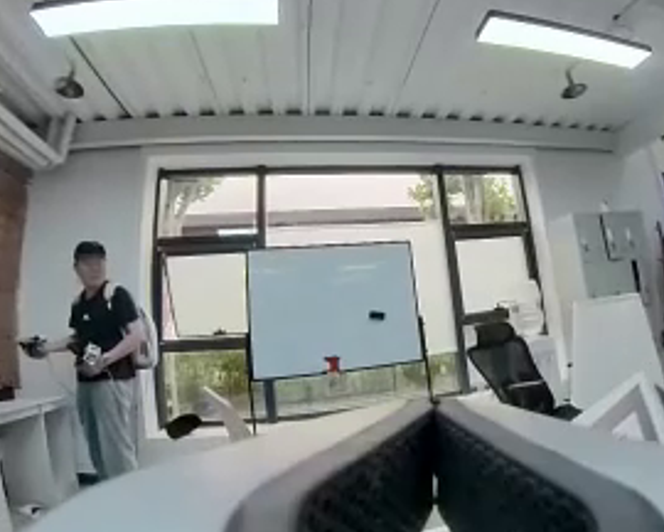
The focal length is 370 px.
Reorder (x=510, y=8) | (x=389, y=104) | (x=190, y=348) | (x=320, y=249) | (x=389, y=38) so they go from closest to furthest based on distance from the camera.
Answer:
(x=510, y=8), (x=389, y=38), (x=320, y=249), (x=389, y=104), (x=190, y=348)

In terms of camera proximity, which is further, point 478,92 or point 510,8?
point 478,92

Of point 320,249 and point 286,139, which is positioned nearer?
point 320,249

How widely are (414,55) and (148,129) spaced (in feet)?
7.44

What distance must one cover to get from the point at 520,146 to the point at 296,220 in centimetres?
241.1

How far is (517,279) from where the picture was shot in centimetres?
343.4

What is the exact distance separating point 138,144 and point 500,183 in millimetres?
3469

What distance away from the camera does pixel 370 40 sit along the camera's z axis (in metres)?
2.18

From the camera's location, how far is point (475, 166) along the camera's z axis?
353.5 cm

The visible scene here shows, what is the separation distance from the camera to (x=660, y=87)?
7.687 ft

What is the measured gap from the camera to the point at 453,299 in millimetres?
3355

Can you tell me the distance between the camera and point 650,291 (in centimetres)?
267.1

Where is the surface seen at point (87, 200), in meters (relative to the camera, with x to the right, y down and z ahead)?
(-2.114, -0.505, 3.022)

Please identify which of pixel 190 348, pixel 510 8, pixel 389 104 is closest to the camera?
pixel 510 8

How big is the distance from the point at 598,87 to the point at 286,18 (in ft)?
8.91

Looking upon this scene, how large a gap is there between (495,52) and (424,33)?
59.6cm

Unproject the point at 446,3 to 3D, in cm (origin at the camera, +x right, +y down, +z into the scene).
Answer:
(61.4, -155.7, 180.4)

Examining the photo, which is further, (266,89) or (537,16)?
(266,89)

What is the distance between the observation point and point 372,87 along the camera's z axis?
8.984 ft

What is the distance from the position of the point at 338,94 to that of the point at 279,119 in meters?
0.58

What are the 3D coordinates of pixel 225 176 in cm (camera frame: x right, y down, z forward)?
(-100.7, -81.1, 342.5)

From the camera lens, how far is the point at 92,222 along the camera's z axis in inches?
118.39

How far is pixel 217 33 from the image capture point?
208.8 centimetres
